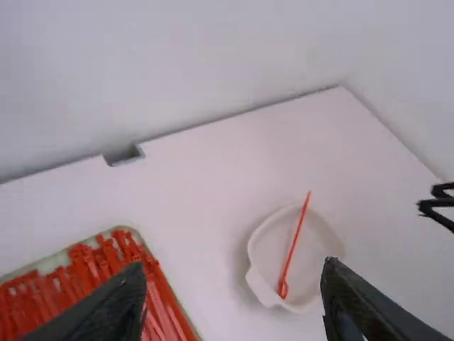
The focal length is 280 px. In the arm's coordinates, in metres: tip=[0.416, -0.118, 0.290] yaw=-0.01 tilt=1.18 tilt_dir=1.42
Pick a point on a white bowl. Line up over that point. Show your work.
White bowl: at (268, 245)
Where the gripper would land: below the picture
Gap right in the picture ≈ 0.172 m
Gap up in the picture ≈ 0.181 m
Picture right, in the arm's axes = (cos(yaw), sin(yaw)) = (cos(-0.01), sin(-0.01)) = (1.000, -0.010)
Picture up, in the arm's axes = (-sin(yaw), cos(yaw)) = (0.010, 1.000)
Move = gap right × picture right + gap up × picture up = 0.172 × (1.000, -0.010) + 0.181 × (0.010, 1.000) = (0.174, 0.179) m
Goal = tip + move = (0.416, -0.118) + (0.174, 0.179) = (0.590, 0.061) m
Distance to move = √(0.174² + 0.179²) = 0.250 m
Already lined up (within 0.02 m)? 0.250 ≥ 0.02, so no
